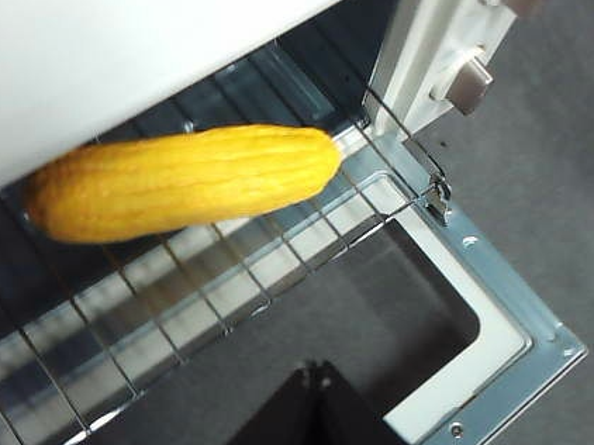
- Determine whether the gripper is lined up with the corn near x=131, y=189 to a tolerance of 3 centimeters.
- No.
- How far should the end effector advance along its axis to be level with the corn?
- About 14.4 centimeters.
